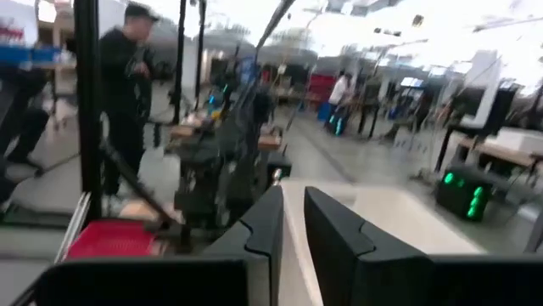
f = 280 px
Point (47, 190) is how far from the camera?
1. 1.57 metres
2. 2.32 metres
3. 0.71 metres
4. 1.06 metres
2.
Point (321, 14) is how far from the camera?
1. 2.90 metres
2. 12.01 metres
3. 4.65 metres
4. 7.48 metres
3.
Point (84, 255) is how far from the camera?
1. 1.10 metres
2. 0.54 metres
2.
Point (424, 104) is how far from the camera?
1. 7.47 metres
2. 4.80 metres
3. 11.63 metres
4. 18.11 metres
2.
